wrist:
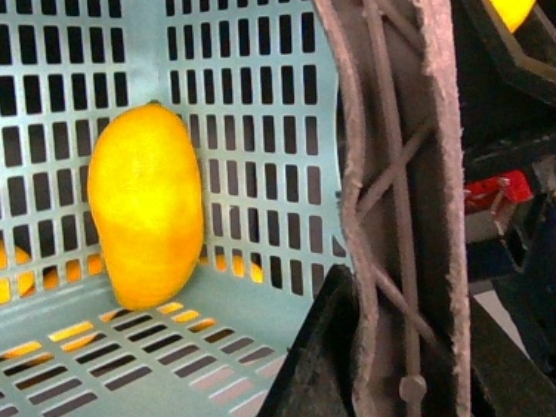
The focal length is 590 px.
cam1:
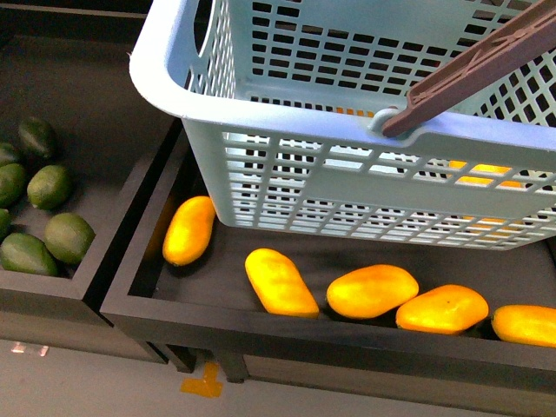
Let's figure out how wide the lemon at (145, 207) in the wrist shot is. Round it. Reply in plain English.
The lemon at (145, 207) in the wrist shot measures 6 cm across.
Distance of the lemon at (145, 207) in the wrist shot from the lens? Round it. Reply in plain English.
In camera coordinates, the lemon at (145, 207) in the wrist shot has a depth of 31 cm.
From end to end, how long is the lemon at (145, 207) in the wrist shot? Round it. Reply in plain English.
Taking its longest dimension, the lemon at (145, 207) in the wrist shot measures about 11 cm.
